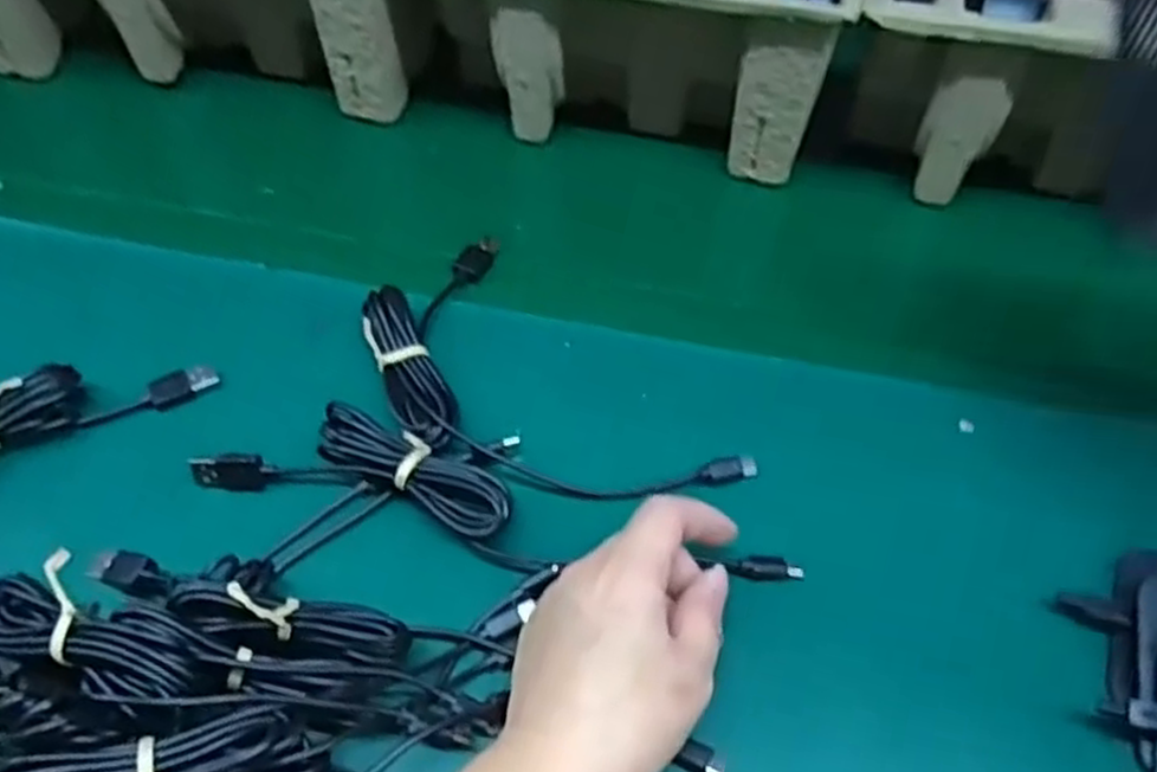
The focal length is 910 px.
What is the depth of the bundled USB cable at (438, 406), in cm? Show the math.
Edges: (362, 307), (756, 472)
True size ≈ 19.4 cm
Apparent size = √((756 − 362)² + (472 − 307)²) = 427 px
Depth = focal length × true size / apparent size = 910 × 19.4 / 427 = 41.3 cm
